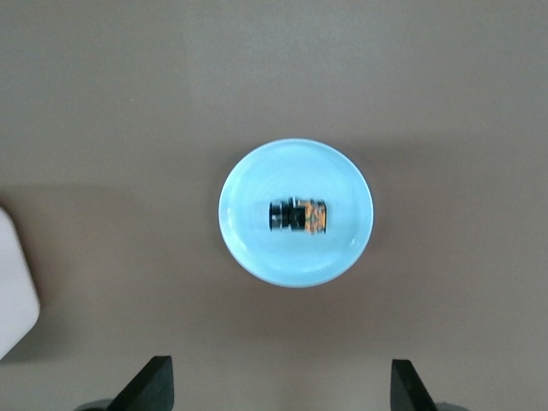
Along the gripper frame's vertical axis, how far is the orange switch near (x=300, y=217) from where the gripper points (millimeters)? 46 mm up
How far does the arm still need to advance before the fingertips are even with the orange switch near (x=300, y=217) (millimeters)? 277 mm
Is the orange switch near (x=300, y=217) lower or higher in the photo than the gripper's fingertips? Higher
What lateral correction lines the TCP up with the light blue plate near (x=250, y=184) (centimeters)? 5.8 cm left
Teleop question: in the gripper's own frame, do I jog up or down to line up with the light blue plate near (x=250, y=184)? Up
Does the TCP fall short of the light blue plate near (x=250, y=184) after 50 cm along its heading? No
